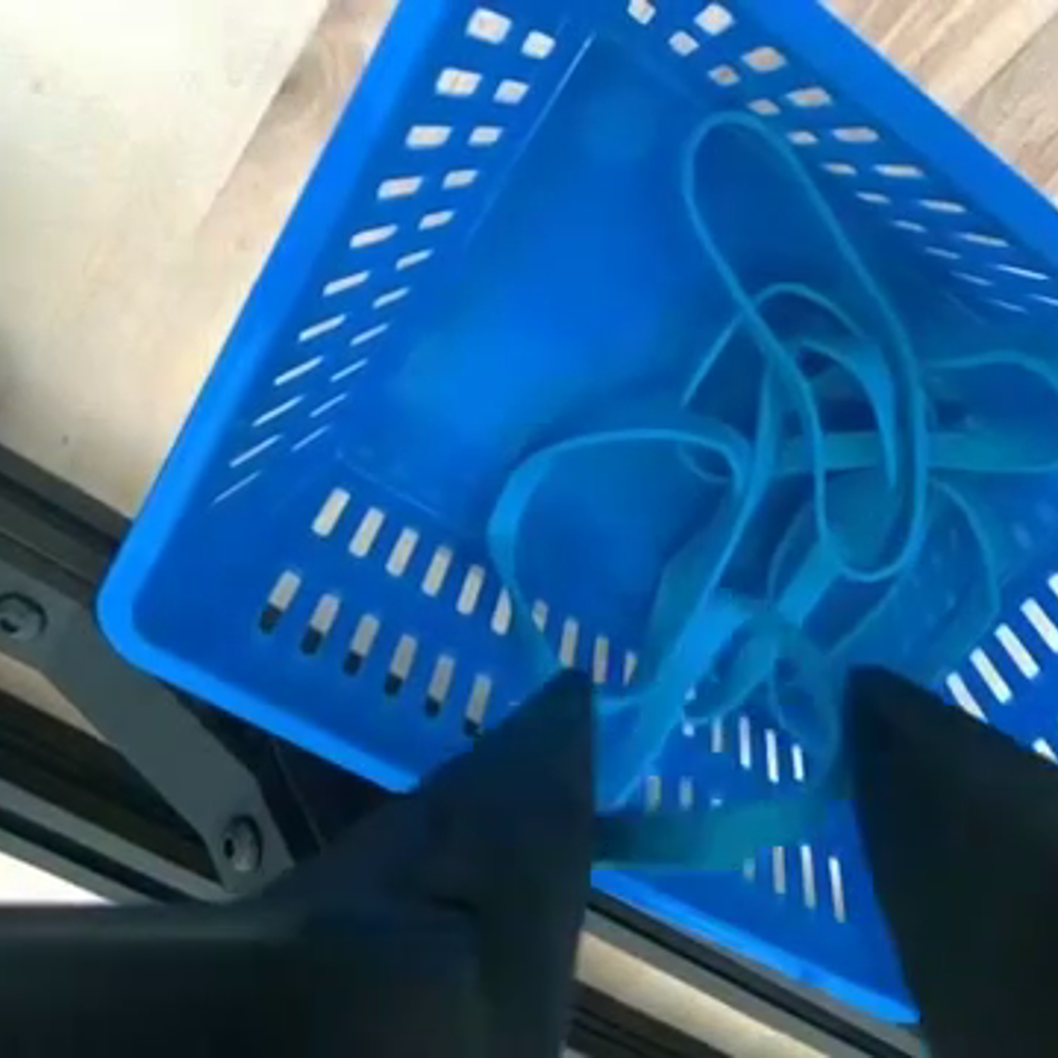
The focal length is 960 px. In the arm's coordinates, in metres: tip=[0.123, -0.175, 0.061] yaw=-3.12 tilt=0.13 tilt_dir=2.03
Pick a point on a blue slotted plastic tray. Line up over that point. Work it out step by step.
Blue slotted plastic tray: at (433, 559)
Going straight down, the gripper lands at: (679, 464)
Gap right in the picture ≈ -0.045 m
Gap up in the picture ≈ -0.015 m
Picture right, in the arm's axes = (cos(yaw), sin(yaw)) = (cos(-3.12), sin(-3.12)) = (-1.000, -0.022)
Picture up, in the arm's axes = (-sin(yaw), cos(yaw)) = (0.022, -1.000)
Move = gap right × picture right + gap up × picture up = -0.045 × (-1.000, -0.022) + (-0.015) × (0.022, -1.000) = (0.045, 0.016) m
New position = tip + move = (0.123, -0.175) + (0.045, 0.016) = (0.168, -0.159) m
Length of the move = √(0.045² + 0.016²) = 0.048 m
Lined up before moving (within 0.02 m)? 0.048 ≥ 0.02, so no
